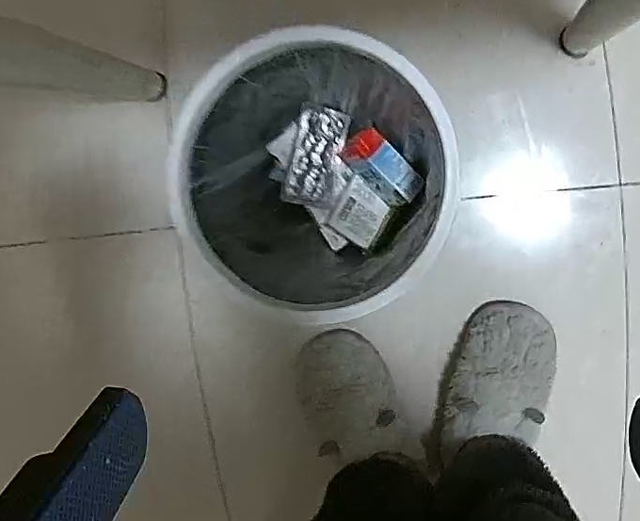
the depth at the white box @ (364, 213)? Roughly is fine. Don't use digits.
fifty-two centimetres
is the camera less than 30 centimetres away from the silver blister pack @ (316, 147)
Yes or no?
no
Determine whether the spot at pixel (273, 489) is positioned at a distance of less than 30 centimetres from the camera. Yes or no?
no
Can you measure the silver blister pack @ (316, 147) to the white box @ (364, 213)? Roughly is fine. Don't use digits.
seven centimetres
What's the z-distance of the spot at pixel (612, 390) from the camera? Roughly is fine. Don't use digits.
fifty-two centimetres
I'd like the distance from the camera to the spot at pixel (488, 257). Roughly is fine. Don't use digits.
fifty-three centimetres
